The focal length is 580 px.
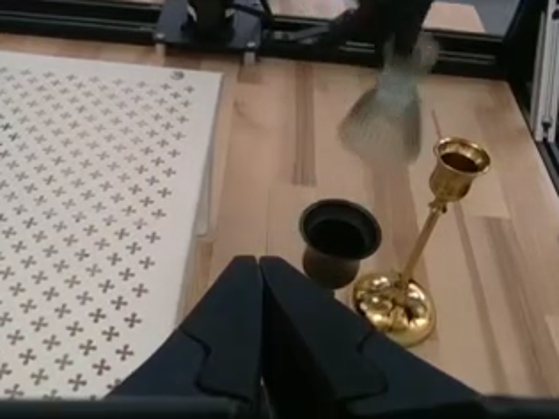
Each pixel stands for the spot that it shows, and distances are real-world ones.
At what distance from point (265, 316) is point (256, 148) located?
1.782 ft

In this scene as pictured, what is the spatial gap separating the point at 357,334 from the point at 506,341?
18.08 inches

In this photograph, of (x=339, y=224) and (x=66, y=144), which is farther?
(x=66, y=144)

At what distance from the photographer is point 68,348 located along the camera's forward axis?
0.841 ft

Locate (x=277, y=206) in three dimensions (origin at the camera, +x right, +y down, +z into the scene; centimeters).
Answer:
(-0.4, -0.3, 56.5)

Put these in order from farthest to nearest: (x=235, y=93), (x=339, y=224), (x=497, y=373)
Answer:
1. (x=235, y=93)
2. (x=497, y=373)
3. (x=339, y=224)

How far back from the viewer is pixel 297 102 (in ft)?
2.287

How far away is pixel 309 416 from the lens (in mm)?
73

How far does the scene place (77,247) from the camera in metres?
0.298

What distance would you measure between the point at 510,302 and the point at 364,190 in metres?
0.167

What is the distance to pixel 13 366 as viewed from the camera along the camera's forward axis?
246mm

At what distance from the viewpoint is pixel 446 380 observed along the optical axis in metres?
0.066

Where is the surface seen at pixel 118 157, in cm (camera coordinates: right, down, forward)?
(-10.2, -3.3, 35.3)

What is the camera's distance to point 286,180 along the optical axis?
594mm

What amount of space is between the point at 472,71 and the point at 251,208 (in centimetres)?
40.3

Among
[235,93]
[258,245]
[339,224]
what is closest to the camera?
[339,224]

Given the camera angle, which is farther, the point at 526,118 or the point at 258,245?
the point at 526,118

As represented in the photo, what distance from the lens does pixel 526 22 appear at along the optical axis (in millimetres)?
736

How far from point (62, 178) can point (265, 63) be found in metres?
0.467

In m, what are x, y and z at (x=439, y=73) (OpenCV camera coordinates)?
(0.208, -0.181, 0.784)

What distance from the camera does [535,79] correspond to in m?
0.730

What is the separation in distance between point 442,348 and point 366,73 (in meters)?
0.401

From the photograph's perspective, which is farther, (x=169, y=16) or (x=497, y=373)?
(x=169, y=16)
